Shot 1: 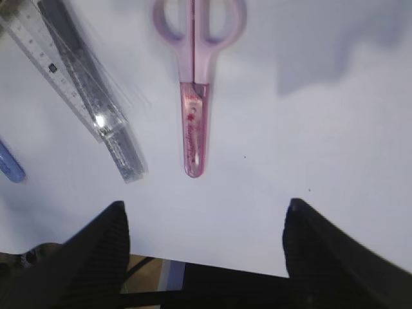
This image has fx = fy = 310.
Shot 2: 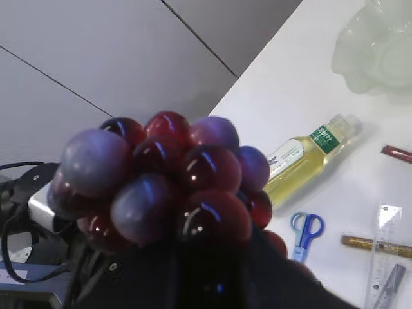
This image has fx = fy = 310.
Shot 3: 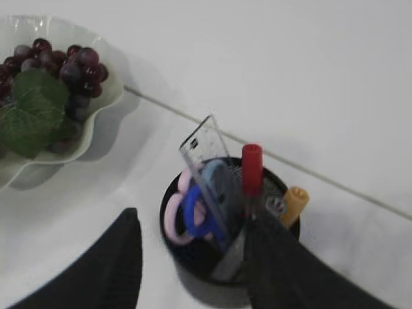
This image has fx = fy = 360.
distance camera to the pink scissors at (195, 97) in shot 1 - 0.200 meters
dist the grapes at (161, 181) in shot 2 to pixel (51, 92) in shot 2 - 0.970 meters
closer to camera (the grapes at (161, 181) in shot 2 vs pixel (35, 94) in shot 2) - The grapes at (161, 181) in shot 2
